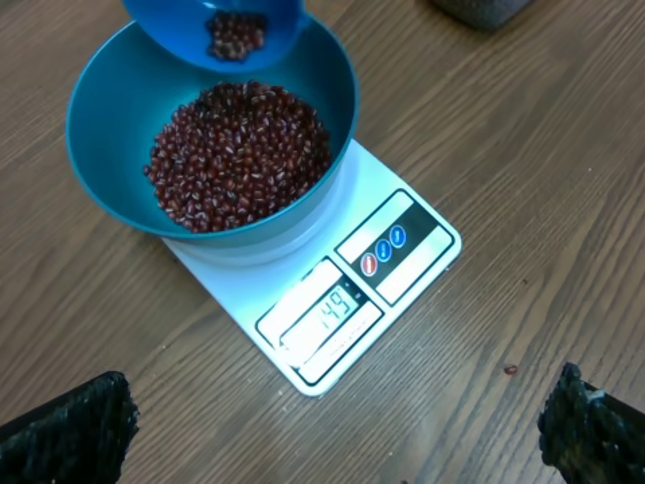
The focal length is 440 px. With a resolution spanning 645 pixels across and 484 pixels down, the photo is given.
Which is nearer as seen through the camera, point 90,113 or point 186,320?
point 90,113

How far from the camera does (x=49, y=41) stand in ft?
1.378

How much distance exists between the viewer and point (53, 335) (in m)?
0.317

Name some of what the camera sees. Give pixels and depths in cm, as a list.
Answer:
- scoop (222, 31): 28.7 cm
- single stray bean (508, 369): 28.3 cm
- bowl (105, 160): 27.3 cm

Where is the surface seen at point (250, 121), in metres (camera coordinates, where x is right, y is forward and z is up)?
(-0.048, 0.298, 0.081)

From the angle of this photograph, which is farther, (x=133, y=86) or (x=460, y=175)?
(x=460, y=175)

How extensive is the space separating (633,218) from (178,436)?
357 millimetres

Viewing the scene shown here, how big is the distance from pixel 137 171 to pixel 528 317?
285mm

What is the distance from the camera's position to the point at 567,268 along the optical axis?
0.995 feet

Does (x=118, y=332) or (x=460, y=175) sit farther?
(x=460, y=175)

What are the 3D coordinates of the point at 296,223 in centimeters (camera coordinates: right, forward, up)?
(-1.5, 26.4, 1.1)

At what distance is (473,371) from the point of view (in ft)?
0.932

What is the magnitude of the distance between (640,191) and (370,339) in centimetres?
23.9

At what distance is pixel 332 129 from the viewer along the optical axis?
292 millimetres

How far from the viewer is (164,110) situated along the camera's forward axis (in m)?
0.317

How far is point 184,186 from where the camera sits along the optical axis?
29.1 centimetres

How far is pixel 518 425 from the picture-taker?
0.887ft

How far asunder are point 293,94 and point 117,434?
26.6 centimetres
